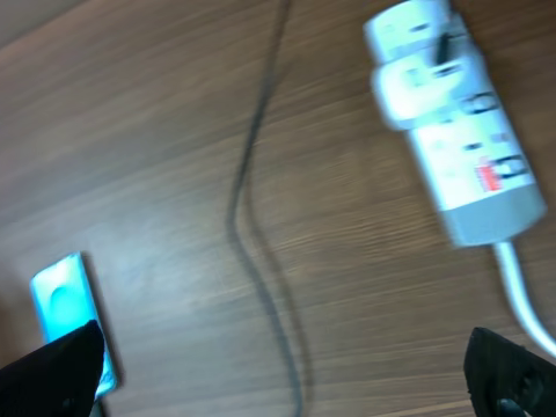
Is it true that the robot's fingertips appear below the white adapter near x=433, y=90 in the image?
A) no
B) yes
B
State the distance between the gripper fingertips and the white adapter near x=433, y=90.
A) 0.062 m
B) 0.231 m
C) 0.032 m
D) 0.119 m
B
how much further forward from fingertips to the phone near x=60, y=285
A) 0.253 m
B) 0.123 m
A
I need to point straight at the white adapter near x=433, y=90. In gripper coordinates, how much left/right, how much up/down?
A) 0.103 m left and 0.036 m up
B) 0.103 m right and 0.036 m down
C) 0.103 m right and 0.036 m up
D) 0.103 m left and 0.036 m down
C
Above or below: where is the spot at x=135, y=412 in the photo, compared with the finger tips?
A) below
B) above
A
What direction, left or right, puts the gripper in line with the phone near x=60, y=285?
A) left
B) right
A
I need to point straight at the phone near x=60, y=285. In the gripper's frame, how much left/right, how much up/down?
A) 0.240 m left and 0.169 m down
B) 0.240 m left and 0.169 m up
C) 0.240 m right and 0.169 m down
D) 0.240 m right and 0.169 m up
A
